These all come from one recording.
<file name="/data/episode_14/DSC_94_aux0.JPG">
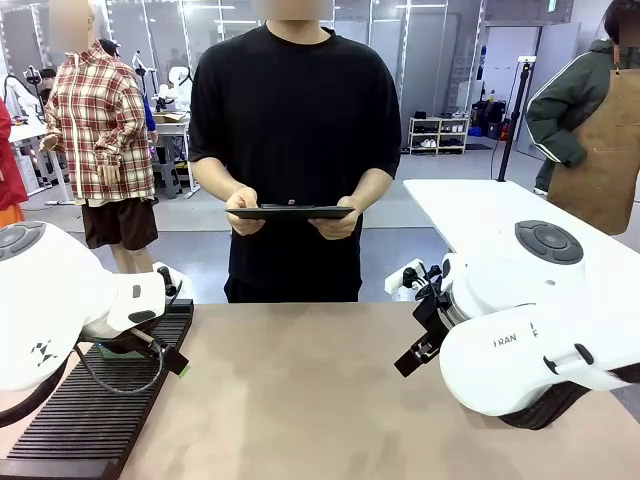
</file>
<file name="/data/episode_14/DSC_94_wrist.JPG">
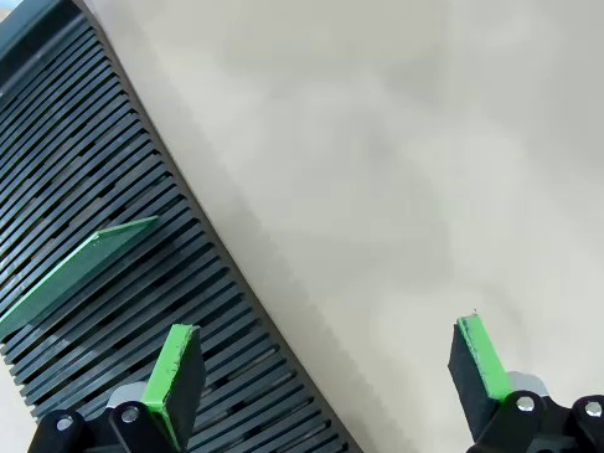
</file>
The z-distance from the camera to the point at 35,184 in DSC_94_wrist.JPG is 26.0 cm.
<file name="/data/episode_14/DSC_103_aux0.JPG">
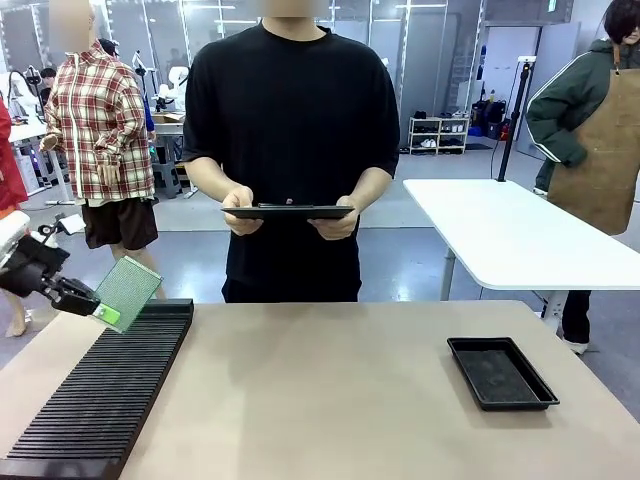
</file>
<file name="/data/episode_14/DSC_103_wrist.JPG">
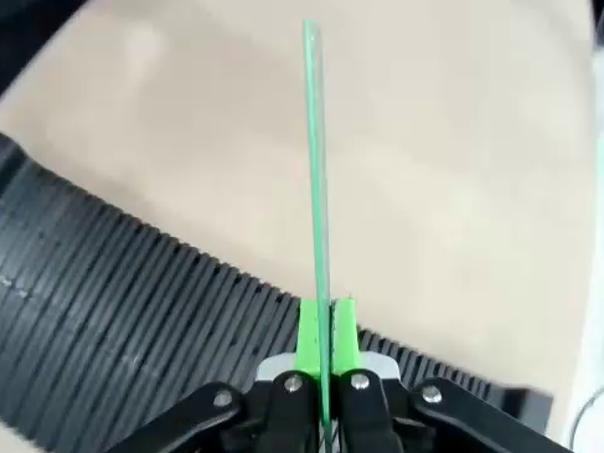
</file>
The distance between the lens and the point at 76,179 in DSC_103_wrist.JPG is 32.7 cm.
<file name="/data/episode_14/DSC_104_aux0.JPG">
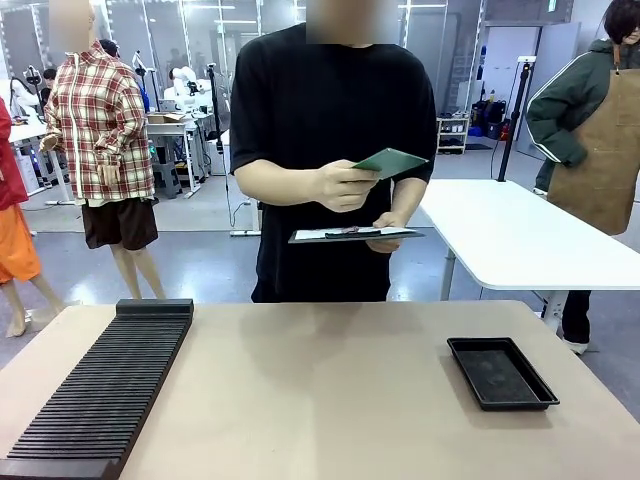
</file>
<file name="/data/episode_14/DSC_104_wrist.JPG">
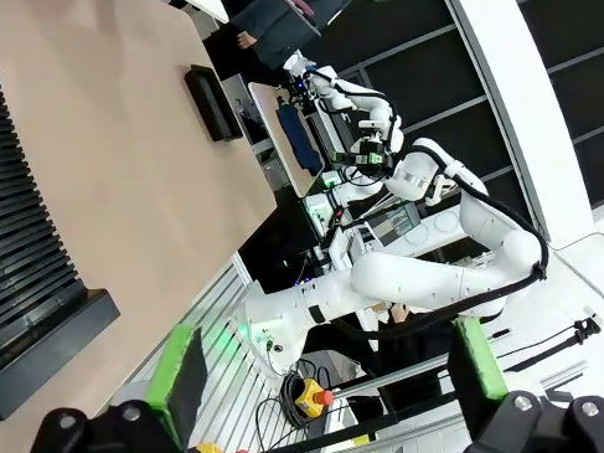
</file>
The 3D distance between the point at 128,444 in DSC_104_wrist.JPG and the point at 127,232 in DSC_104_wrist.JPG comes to 48.7 cm.
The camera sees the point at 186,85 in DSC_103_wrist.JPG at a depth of 37.7 cm.
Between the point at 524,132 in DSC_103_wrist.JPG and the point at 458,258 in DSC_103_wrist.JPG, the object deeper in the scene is the point at 524,132 in DSC_103_wrist.JPG.
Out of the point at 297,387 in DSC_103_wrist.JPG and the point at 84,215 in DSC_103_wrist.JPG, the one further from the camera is the point at 84,215 in DSC_103_wrist.JPG.
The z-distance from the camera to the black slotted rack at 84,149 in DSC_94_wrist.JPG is 25.6 cm.
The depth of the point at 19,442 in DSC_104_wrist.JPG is 27.4 cm.
